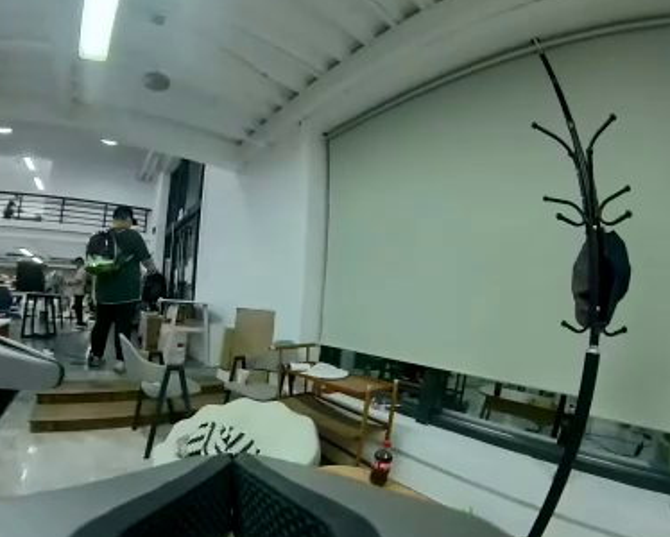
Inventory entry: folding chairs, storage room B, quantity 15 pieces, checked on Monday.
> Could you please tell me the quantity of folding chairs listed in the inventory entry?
15 pieces
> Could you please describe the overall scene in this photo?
This is a bright indoor space with white walls, a high ceiling and a large pale roller blind covering much of the right side. Chairs, small tables and a tall dark stand with hooks are in view. On the left, a person with a backpack stands above some wooden steps, with more of the room and a railed upper level beyond.
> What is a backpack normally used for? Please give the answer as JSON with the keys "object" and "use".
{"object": "backpack", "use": "carrying belongings on a person's back"}
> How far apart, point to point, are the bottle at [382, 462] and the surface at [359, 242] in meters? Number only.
1.54
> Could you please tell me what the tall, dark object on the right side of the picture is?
It is a coat stand with several curved hooks.
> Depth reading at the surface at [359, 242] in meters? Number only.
2.10
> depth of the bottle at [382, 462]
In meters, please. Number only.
0.79
